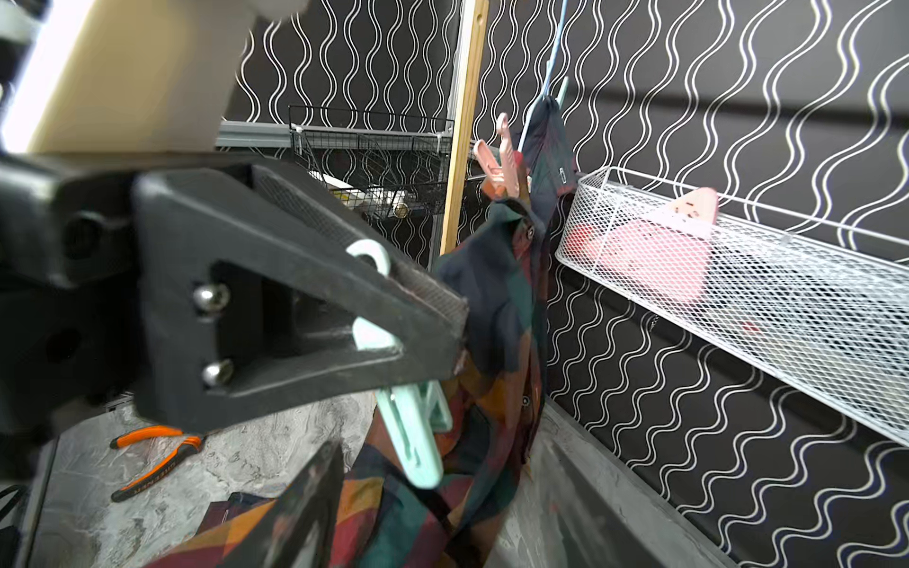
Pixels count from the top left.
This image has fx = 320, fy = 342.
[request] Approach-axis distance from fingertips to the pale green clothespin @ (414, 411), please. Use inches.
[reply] 0.3 in
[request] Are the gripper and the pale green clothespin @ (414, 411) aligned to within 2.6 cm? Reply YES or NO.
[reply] YES
